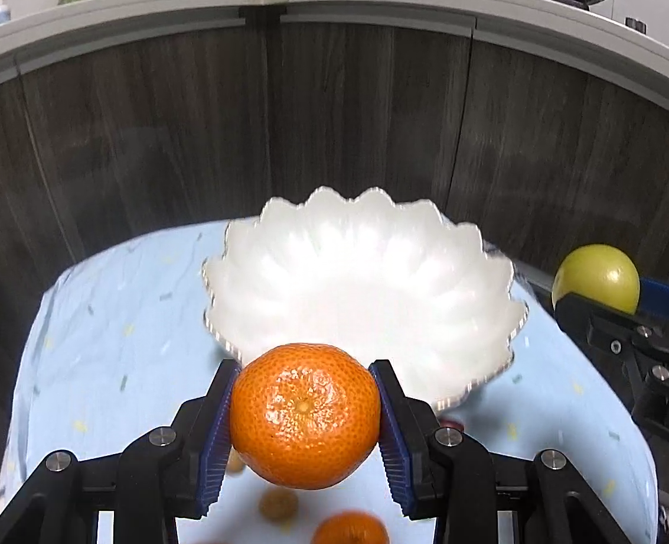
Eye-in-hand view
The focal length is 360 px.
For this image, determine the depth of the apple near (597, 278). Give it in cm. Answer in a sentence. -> The z-distance from the camera to the apple near (597, 278) is 13.1 centimetres.
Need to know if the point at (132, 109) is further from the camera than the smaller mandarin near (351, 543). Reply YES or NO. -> YES
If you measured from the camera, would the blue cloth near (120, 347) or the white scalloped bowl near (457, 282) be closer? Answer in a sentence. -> Between the white scalloped bowl near (457, 282) and the blue cloth near (120, 347), the nearer to the camera turns out to be the blue cloth.
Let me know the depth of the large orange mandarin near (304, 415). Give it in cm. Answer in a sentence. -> The large orange mandarin near (304, 415) sits 8.5 centimetres from the camera.
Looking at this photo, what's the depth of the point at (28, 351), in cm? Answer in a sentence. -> The point at (28, 351) appears at a camera distance of 26.9 centimetres.
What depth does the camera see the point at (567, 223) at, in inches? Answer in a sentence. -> The point at (567, 223) lies at roughly 17.4 inches from the camera.
